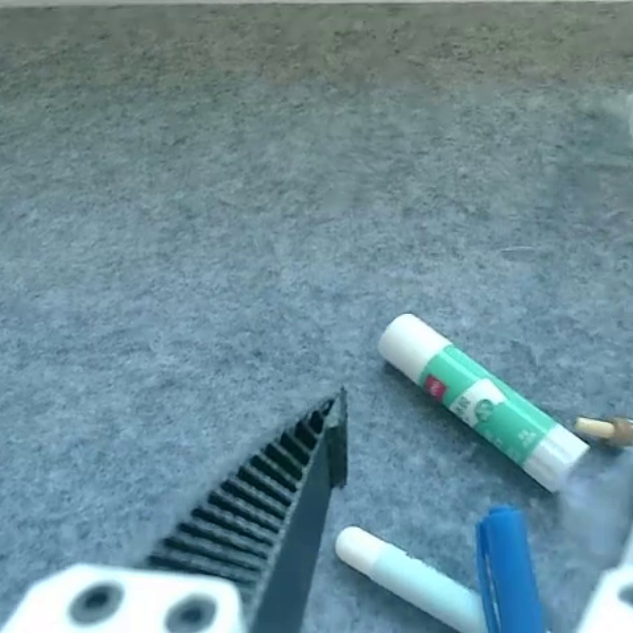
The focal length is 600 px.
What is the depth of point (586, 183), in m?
0.295
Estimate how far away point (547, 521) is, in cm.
19.7
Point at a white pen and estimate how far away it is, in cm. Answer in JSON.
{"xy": [398, 578], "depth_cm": 18.1}
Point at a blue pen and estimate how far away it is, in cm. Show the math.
Pixel: (511, 580)
Opposite edges: (477, 578), (533, 567)
Size in pixels = sqrt((533 - 477)^2 + (578 - 567)^2) = 57 px
Actual size ≈ 1.6 cm
Distance = focal length * actual size / size in pixels = 600 * 1.6 / 57 = 16.8 cm
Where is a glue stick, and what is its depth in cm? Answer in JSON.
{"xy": [478, 400], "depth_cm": 20.7}
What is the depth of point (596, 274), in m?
0.260
